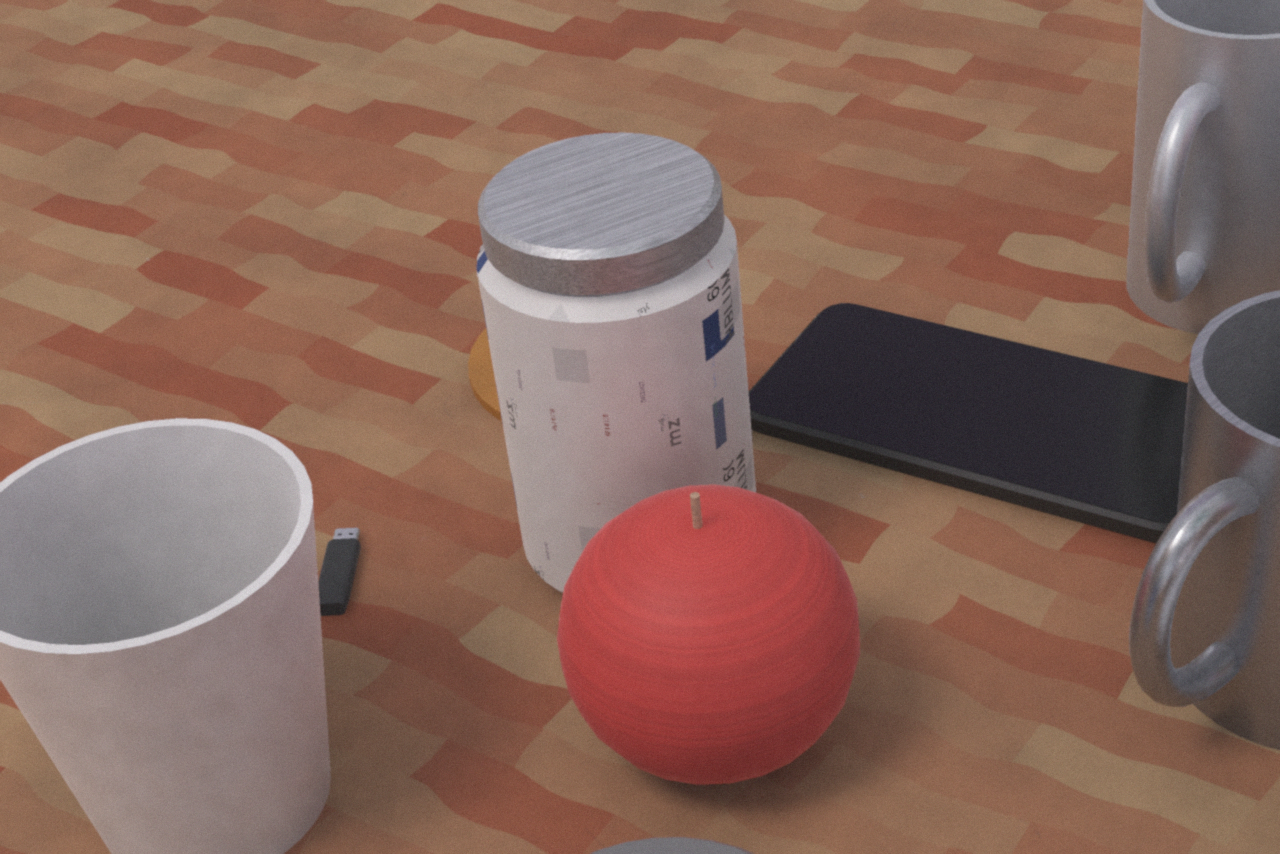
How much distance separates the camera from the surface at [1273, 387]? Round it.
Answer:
~0.54 m
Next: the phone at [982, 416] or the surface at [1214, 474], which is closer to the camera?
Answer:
the surface at [1214, 474]
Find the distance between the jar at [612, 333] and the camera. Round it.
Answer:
~0.53 m
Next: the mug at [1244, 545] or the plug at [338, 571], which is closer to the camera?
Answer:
the mug
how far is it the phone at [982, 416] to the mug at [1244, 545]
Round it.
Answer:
~0.16 m
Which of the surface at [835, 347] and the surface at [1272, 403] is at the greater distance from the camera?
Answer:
the surface at [835, 347]
